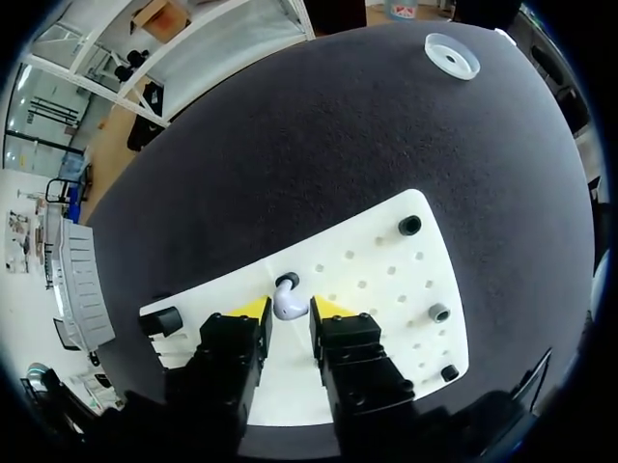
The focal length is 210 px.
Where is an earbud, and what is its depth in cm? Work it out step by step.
Position in the image: (288, 298)
Opposite edges: (275, 288), (299, 318)
Apparent size = √((299 - 275)² + (318 - 288)²) = 38 px
Physical size ≈ 2.0 cm
Distance = focal length × physical size / apparent size = 210 × 2.0 / 38 = 11.1 cm
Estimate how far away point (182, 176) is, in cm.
17.0
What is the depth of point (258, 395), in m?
0.130
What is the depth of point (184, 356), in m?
0.152
